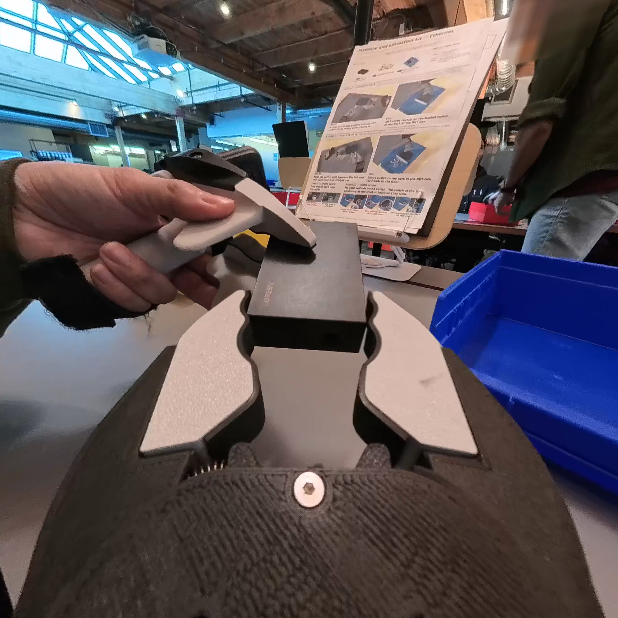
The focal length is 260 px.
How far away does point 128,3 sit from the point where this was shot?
154.8 inches

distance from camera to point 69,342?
11.9 inches

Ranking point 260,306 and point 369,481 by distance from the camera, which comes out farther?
Point 260,306

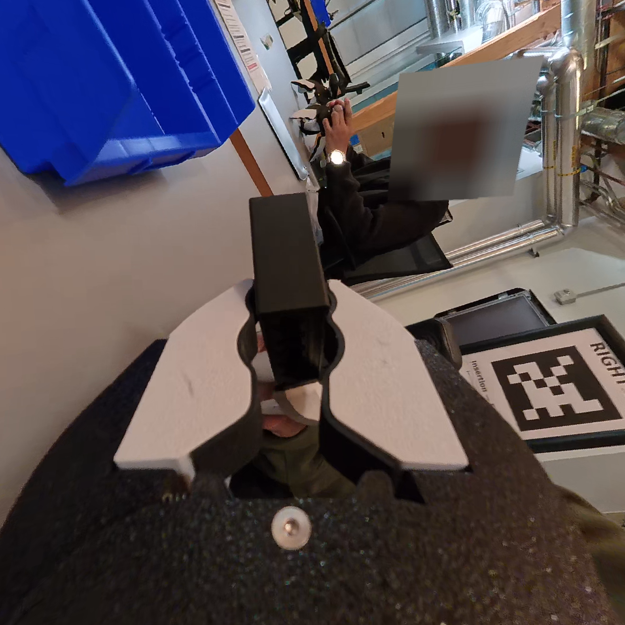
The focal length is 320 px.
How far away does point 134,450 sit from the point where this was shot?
2.4 inches

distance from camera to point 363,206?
39.1 inches

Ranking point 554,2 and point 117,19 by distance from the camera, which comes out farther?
Point 554,2

